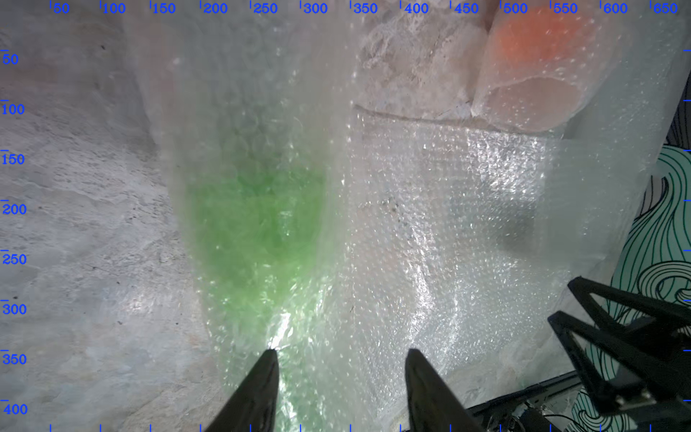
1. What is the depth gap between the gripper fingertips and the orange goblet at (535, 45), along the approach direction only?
158 millimeters
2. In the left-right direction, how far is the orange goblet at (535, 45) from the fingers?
Right: 148 millimeters
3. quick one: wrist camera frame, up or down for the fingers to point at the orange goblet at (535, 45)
Up
